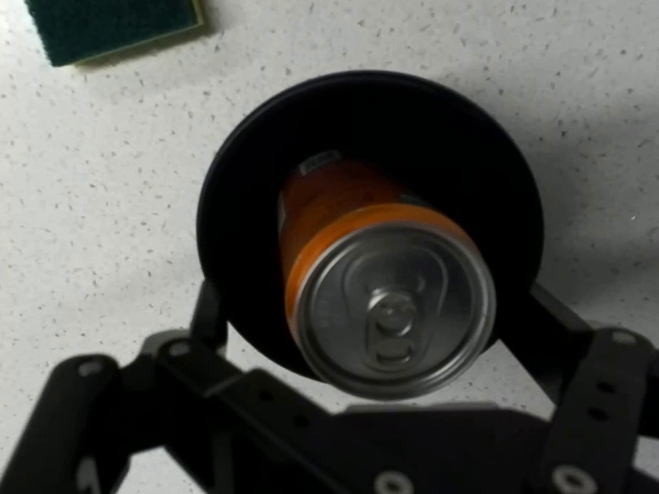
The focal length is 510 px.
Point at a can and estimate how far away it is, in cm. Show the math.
Position in the image: (390, 299)
Edge pixels: (313, 369), (426, 204)
Apparent size = √((426 - 313)² + (369 - 204)²) = 200 px
Physical size ≈ 5.2 cm
Depth = focal length · physical size / apparent size = 510 · 5.2 / 200 = 13.3 cm
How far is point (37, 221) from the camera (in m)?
0.27
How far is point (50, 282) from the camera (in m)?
0.29
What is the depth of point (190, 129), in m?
0.24
